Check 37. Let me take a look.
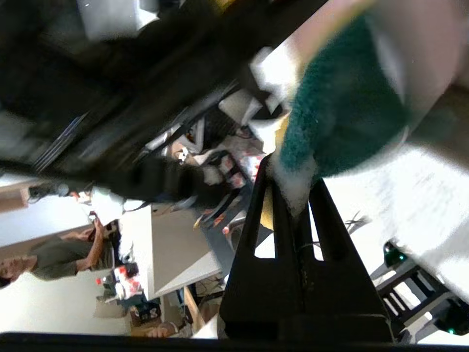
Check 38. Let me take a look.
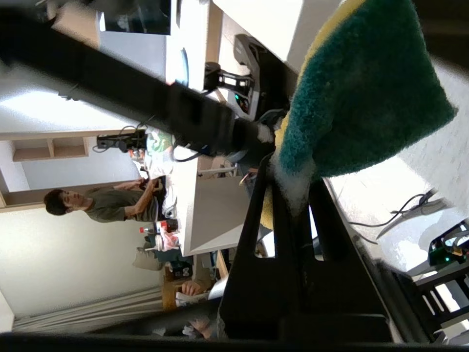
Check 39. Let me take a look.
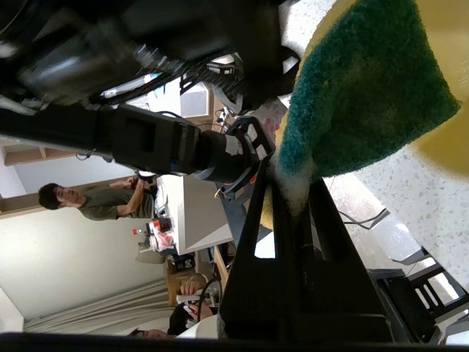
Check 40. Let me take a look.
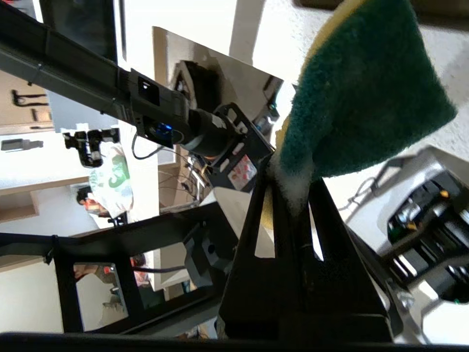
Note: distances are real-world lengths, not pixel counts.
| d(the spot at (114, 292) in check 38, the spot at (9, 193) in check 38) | 5.9 ft. |
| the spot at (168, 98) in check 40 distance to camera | 1.7 ft. |
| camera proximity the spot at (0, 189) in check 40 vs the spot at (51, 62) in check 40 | The spot at (51, 62) in check 40. |
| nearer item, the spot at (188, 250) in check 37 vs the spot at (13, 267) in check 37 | The spot at (188, 250) in check 37. |
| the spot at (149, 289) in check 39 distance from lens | 14.9 ft. |
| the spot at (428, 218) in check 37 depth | 0.9 ft. |
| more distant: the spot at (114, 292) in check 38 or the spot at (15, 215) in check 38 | The spot at (114, 292) in check 38. |
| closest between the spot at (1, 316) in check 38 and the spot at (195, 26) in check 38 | The spot at (195, 26) in check 38. |
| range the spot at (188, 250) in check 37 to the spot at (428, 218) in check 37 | 5.2 ft. |
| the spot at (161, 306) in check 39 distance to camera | 14.3 ft. |
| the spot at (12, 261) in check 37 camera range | 10.4 ft. |
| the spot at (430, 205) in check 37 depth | 0.8 ft. |
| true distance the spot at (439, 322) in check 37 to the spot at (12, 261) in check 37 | 11.8 ft. |
